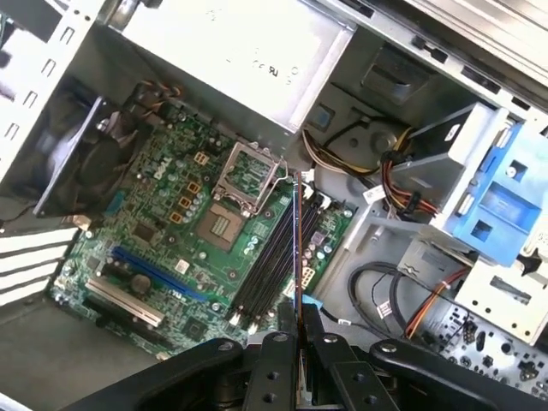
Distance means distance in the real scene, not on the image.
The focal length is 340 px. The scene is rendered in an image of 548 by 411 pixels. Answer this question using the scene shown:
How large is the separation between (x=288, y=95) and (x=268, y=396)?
0.591 ft

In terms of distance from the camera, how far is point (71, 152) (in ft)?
0.707

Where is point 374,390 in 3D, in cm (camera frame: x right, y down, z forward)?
(2.4, 4.4, 8.1)

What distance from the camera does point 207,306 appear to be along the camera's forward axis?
0.362 metres

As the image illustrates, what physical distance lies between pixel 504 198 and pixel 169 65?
234 mm

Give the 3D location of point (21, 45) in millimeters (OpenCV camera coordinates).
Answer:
(-271, -175, 359)

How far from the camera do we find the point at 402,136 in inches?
13.02

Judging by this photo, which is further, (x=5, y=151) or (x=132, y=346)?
(x=132, y=346)

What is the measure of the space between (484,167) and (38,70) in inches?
11.05

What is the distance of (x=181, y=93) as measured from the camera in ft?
1.011

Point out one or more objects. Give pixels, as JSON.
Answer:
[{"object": "ram", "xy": [297, 248]}]

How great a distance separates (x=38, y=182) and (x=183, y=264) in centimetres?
16.9

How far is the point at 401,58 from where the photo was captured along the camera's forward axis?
0.215 metres

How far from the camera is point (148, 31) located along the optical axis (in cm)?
21.4

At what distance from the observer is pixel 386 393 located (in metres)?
0.081

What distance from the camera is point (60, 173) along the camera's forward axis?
217 millimetres

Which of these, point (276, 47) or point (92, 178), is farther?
point (92, 178)

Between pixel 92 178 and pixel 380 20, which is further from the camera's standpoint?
pixel 92 178
